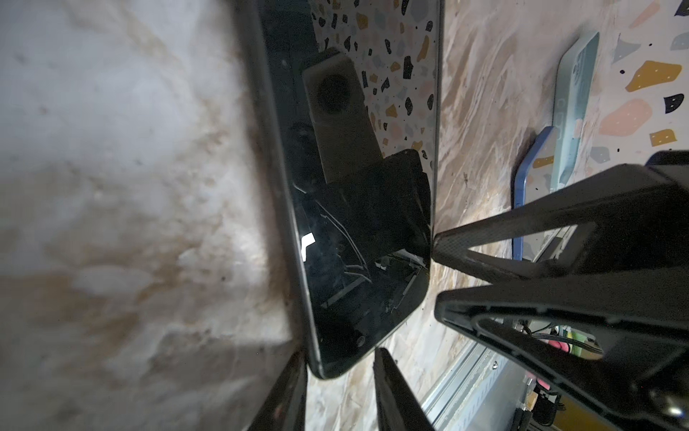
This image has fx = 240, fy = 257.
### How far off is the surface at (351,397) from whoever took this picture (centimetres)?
12.4

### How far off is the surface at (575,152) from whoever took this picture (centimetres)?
29.3

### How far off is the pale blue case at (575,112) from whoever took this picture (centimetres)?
24.7

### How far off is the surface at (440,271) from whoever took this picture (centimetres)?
15.6

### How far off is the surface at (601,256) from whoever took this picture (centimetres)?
10.3

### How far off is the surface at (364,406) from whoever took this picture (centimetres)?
13.4

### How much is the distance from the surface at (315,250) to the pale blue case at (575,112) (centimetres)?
32.0

